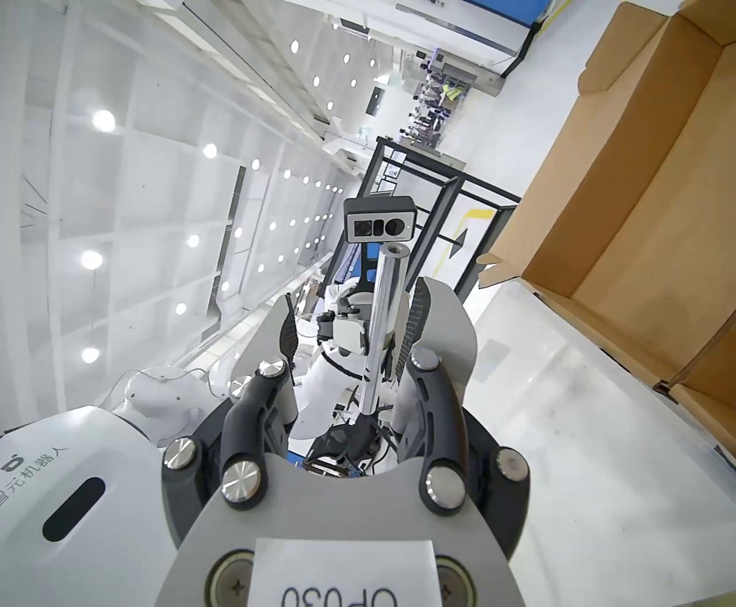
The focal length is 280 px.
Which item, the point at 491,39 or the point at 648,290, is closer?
the point at 648,290

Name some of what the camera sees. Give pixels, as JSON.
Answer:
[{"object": "rod", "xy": [383, 287]}]

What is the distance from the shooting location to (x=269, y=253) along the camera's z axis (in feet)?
17.63

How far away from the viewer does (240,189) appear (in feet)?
13.71

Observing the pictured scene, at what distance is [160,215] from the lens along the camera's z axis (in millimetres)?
3208

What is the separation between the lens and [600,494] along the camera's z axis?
21.0 cm

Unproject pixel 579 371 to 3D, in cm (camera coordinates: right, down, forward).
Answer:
(22.2, 9.4, 28.4)

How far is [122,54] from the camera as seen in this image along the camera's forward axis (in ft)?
7.18

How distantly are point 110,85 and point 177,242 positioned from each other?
1.83 metres

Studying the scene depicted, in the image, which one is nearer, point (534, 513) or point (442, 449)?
point (442, 449)

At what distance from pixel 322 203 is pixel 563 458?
5.87 m

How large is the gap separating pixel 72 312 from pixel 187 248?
1482mm

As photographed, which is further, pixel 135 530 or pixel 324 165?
pixel 324 165

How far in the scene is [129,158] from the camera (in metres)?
2.64

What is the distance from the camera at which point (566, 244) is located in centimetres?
32.4

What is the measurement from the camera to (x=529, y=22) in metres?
2.53

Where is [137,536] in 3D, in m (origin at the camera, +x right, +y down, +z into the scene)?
(-0.244, 0.266, 0.250)

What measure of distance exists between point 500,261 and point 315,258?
564.9cm
